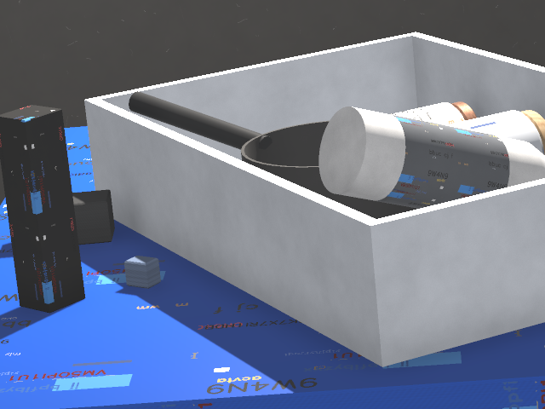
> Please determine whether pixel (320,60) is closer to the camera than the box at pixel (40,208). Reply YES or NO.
NO
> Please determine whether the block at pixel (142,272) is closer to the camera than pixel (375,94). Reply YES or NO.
YES
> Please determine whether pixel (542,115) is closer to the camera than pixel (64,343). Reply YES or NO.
NO
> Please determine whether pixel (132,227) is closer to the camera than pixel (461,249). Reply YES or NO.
NO
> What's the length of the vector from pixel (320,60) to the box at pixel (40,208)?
1.7 ft
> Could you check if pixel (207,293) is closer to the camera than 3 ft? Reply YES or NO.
NO
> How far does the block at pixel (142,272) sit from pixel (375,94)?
1.6 ft
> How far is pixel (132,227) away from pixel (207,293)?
0.8 ft
